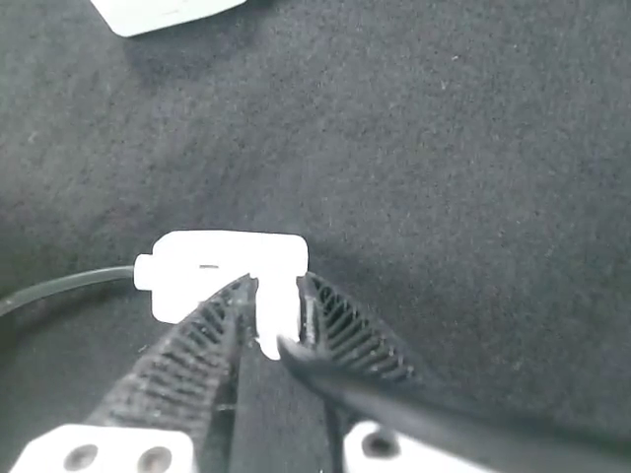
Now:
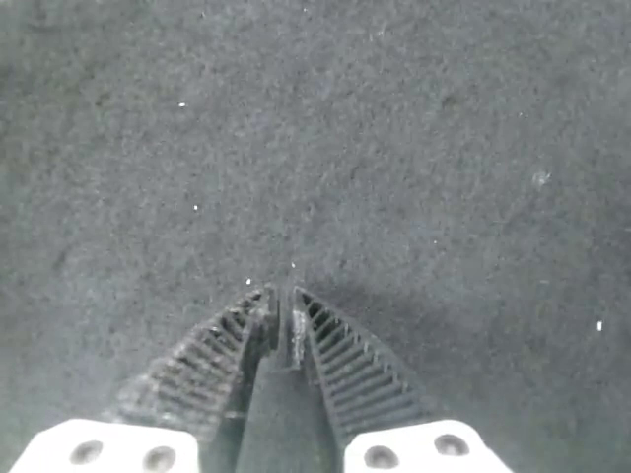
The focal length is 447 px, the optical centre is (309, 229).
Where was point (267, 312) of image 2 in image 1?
moved
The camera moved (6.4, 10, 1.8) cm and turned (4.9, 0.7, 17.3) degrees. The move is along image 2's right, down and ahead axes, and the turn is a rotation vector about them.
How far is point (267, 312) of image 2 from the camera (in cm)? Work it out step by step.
In image 1: it moved, so can't triangulate
Estimated depth ≈ 11.6 cm
